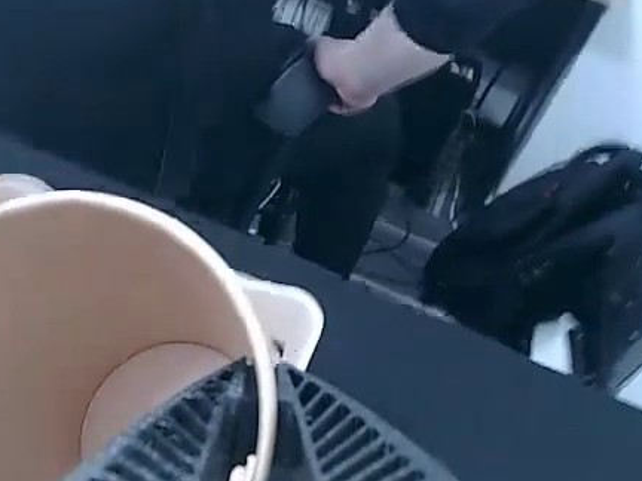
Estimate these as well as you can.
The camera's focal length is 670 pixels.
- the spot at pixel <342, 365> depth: 426 millimeters
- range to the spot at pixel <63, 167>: 493 millimeters
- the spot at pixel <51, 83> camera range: 605 millimeters
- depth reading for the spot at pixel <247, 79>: 623 millimeters
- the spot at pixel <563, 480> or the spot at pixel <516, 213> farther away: The spot at pixel <516, 213>
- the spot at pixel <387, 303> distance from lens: 471 millimeters
